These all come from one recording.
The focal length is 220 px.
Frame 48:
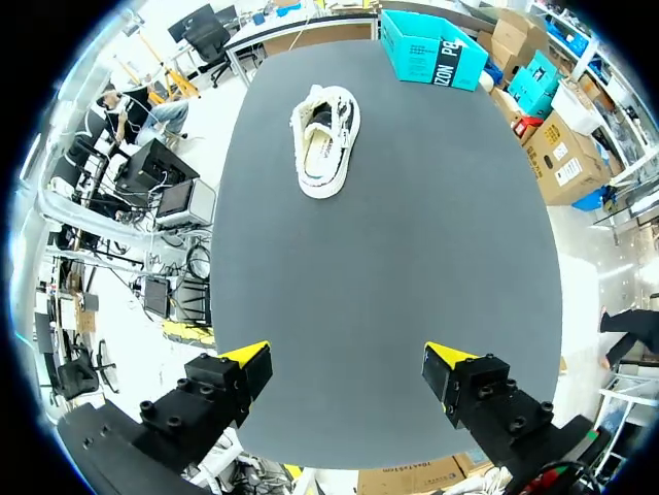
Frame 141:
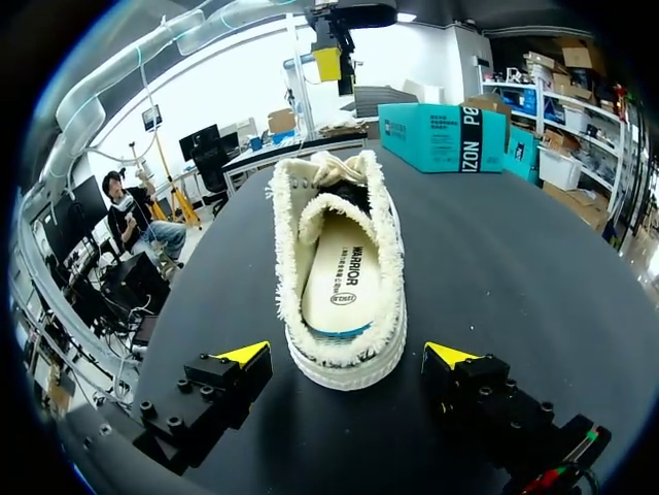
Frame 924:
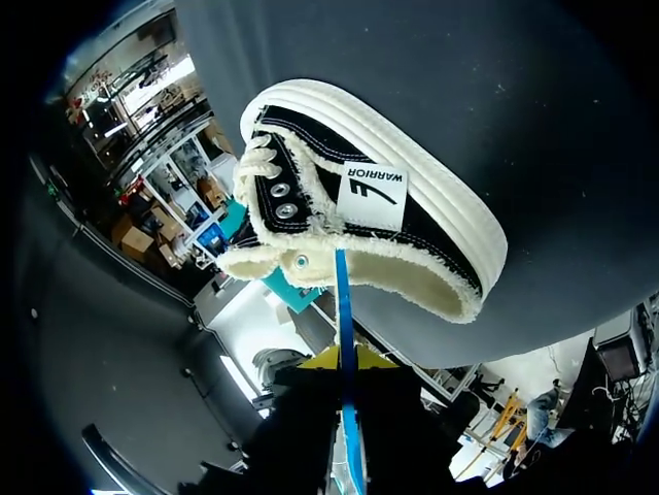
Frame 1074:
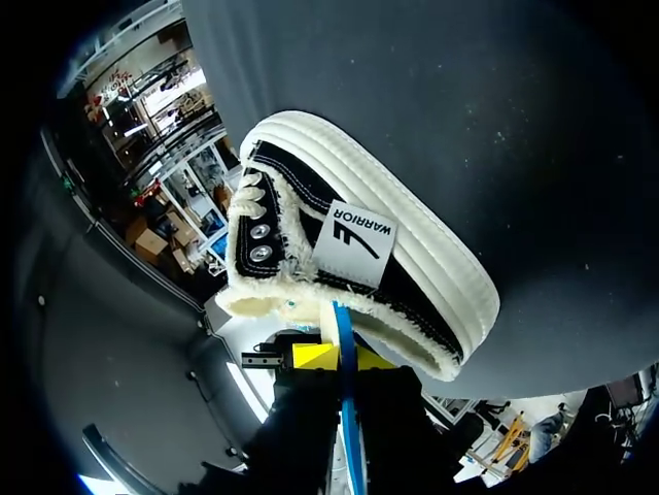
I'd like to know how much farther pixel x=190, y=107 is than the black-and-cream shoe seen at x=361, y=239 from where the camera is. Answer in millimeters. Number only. 2391
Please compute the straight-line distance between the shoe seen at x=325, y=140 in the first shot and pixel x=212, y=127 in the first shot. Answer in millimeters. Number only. 2014
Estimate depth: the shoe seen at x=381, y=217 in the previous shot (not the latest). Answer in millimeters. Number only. 100
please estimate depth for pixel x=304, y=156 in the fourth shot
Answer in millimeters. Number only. 119
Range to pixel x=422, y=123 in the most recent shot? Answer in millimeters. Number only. 77
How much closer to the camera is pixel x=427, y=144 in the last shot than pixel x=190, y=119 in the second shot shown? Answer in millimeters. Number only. 2144
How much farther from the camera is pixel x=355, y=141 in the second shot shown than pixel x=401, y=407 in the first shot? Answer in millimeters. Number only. 936
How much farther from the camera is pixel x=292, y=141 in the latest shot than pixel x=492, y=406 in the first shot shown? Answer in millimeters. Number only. 77
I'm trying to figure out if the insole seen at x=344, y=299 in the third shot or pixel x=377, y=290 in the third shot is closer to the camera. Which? insole seen at x=344, y=299 in the third shot
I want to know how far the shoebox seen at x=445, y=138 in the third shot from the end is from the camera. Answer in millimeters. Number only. 340
